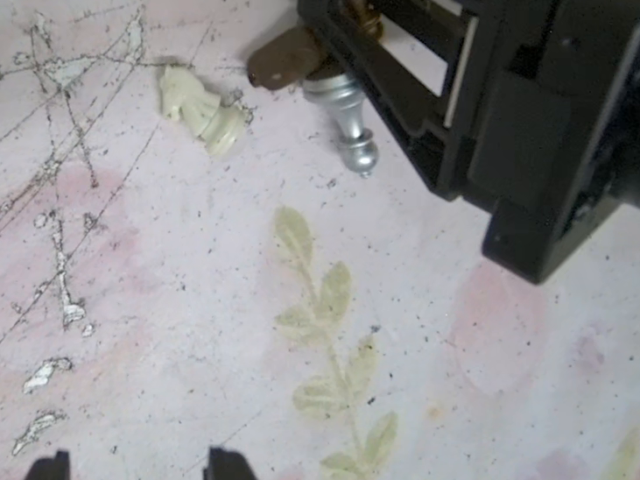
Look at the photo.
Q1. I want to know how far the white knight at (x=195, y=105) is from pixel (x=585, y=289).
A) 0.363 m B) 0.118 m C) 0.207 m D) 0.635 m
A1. C)

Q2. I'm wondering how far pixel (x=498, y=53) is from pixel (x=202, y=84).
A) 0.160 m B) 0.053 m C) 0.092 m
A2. C)

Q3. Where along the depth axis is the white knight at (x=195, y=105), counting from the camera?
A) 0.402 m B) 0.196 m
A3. B)

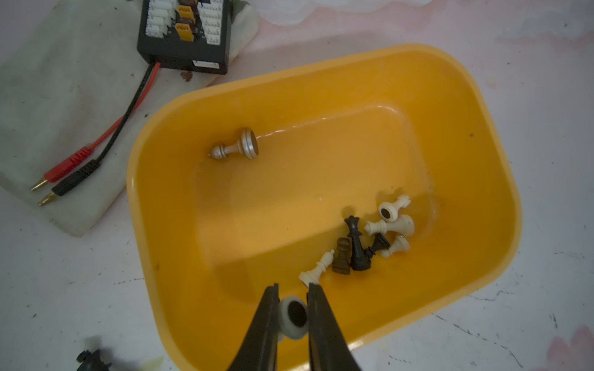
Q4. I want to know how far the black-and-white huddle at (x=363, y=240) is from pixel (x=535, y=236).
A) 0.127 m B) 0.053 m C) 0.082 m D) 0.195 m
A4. D)

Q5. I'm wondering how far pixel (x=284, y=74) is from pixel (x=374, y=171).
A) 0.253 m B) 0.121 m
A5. B)

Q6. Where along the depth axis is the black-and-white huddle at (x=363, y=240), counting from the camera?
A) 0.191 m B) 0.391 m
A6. A)

